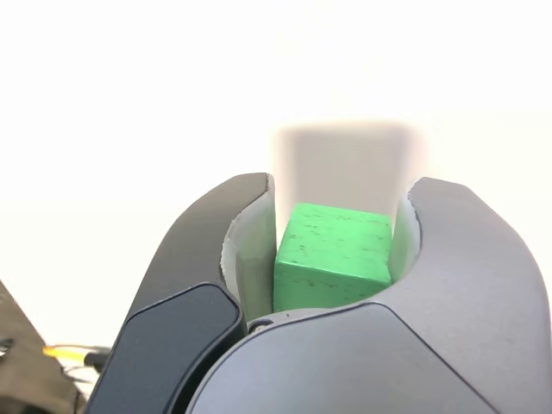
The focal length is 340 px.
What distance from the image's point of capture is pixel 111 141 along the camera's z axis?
19.9cm

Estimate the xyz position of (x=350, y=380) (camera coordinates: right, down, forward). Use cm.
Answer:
(1.2, 2.7, 5.1)

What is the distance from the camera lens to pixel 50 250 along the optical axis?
275 millimetres

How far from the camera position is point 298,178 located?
0.194 meters

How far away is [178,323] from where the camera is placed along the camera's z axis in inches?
2.65

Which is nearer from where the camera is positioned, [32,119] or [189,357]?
[189,357]

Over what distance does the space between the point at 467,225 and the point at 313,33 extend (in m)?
0.111

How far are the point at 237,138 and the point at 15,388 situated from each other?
3.435m

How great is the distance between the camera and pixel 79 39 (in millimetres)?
166

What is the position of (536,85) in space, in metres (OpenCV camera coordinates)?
(0.114, -0.053, 0.146)

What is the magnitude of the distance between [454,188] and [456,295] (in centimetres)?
3.7

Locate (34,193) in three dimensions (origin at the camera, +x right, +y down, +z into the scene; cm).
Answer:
(-17.0, -1.0, 23.7)

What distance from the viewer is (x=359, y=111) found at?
0.164 meters

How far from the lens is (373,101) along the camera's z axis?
0.525ft

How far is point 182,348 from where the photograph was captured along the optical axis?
2.48 inches

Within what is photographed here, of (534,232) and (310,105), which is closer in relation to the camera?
(310,105)

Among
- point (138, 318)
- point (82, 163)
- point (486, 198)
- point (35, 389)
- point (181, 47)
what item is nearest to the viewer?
point (138, 318)

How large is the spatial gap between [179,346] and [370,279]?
59 millimetres

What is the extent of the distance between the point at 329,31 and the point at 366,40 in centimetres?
1.7

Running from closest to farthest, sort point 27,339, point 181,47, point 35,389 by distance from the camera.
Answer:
point 181,47
point 27,339
point 35,389

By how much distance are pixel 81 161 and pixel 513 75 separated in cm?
23.8

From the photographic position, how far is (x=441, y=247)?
0.071 meters

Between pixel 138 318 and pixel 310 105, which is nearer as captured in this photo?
pixel 138 318
